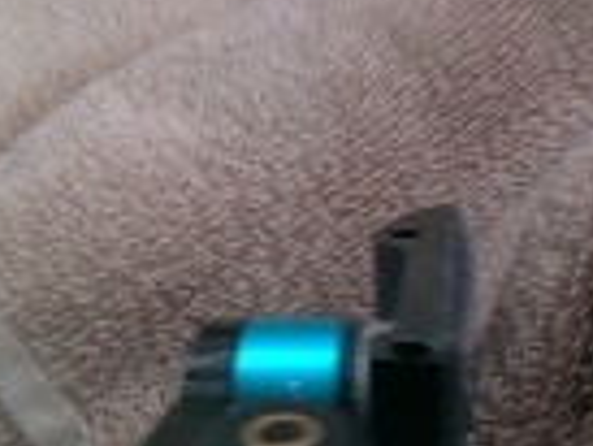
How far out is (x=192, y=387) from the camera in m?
0.09

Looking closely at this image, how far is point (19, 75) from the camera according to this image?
18.4 centimetres

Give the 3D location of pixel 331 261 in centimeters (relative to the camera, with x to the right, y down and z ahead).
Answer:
(0.5, 0.5, 12.6)

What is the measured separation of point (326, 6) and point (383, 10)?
0.01 m

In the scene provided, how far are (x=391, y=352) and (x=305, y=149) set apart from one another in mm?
62

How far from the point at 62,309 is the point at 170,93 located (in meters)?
0.04

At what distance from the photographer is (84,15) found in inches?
7.52

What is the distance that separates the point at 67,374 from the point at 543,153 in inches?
2.78

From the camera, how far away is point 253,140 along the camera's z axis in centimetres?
13.7

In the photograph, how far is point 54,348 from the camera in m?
0.12

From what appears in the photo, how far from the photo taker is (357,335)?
85 mm

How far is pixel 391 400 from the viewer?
7.6 cm

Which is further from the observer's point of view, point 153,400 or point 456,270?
point 153,400

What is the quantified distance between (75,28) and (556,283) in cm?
11.8

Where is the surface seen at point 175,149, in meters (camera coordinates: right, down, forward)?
(-0.016, -0.010, 0.136)

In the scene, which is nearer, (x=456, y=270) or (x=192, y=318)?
(x=456, y=270)

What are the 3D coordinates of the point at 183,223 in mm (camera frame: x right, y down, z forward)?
(-14, 0, 128)

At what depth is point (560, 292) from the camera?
4.17 inches

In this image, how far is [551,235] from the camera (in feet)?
0.36
